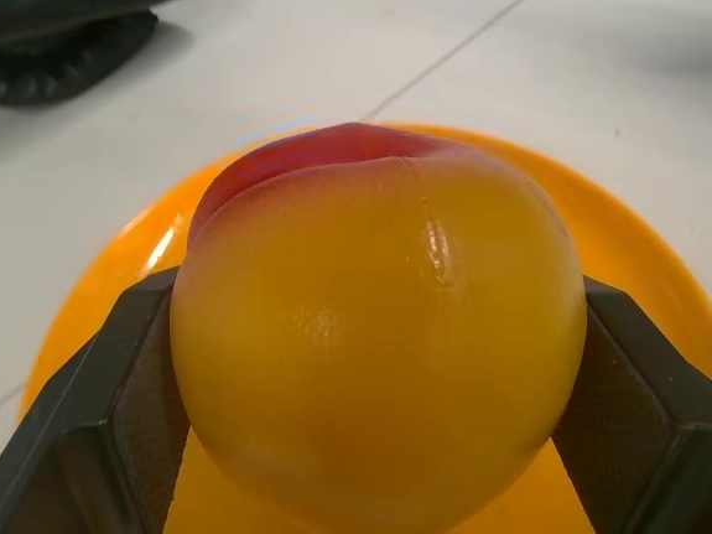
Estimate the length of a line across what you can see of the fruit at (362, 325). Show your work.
Actual span ≈ 6.0 cm
Endpoints: (177, 275), (572, 383)
Span in the image = √((572 - 177)² + (383 - 275)²) = 409 px
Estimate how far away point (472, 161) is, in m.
0.075
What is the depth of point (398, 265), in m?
0.062
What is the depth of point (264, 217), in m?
0.070
